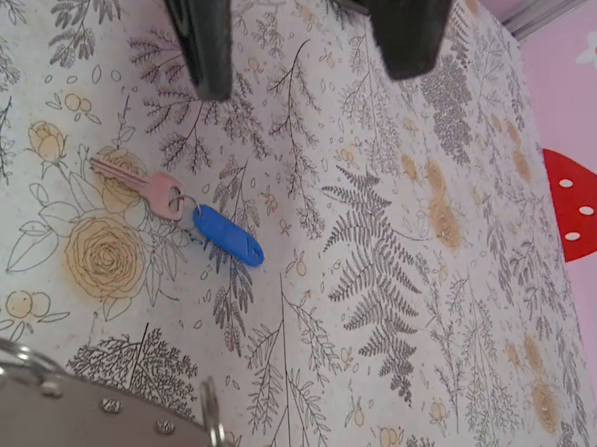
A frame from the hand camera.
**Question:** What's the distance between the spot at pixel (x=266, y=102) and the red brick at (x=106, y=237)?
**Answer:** not in the image

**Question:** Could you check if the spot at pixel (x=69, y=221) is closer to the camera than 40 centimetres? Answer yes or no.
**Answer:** yes

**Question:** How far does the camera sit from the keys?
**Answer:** 27.1 centimetres

